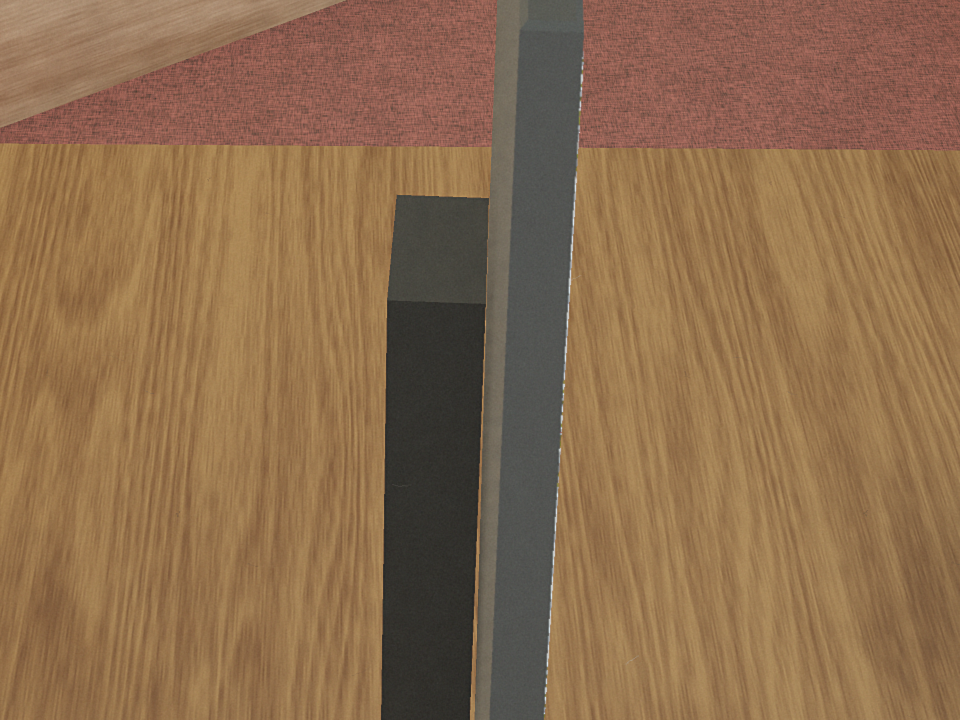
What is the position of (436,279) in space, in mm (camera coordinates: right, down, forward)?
(-11, -21, 661)

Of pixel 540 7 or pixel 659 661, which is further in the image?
pixel 659 661

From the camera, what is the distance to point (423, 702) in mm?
722

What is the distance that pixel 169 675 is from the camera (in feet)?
3.14

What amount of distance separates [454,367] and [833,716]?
0.34 m

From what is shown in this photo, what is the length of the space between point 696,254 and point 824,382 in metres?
0.12

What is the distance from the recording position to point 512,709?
37.7 centimetres

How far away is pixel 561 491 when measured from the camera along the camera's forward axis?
1.06 metres

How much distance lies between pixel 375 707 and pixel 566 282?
62.6 centimetres

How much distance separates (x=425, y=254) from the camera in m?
0.67

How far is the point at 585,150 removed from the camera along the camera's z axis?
1318 millimetres

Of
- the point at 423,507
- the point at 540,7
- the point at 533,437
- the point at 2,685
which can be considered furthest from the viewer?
the point at 2,685

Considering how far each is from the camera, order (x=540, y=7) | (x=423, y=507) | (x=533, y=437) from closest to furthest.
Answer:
1. (x=540, y=7)
2. (x=533, y=437)
3. (x=423, y=507)

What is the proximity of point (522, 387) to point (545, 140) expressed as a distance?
0.04 m

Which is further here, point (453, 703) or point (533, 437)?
point (453, 703)

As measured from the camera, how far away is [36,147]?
51.27 inches

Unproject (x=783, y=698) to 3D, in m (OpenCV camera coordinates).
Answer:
(0.113, 0.126, 0.958)

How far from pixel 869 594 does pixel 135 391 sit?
0.33 metres

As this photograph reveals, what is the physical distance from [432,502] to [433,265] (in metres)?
0.07

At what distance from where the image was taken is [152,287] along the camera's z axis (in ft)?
3.91

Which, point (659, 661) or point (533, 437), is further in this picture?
point (659, 661)

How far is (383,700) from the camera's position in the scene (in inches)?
28.42

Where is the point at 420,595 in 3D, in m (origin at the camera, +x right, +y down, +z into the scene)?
(-0.016, 0.064, 0.702)
